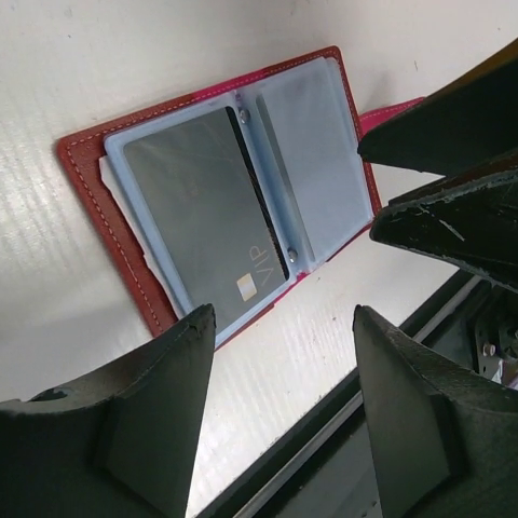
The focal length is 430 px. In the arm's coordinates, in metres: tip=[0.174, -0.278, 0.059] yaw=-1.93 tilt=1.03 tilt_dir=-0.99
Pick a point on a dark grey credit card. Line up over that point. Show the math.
Dark grey credit card: at (192, 167)
Spot straight below the gripper: (211, 297)
Offset right in the image ≈ -0.007 m
Offset up in the image ≈ 0.054 m
Image right, in the arm's axes = (cos(yaw), sin(yaw)) = (cos(-1.93), sin(-1.93)) = (-0.352, -0.936)
Image up, in the arm's axes = (-sin(yaw), cos(yaw)) = (0.936, -0.352)
Move = offset right × image right + offset up × image up = -0.007 × (-0.352, -0.936) + 0.054 × (0.936, -0.352) = (0.053, -0.012) m
Goal = tip + move = (0.174, -0.278) + (0.053, -0.012) = (0.227, -0.290) m
Length of the move = √(0.053² + (-0.012)²) = 0.054 m
Lined up to begin with (within 0.02 m)? 0.054 ≥ 0.02, so no
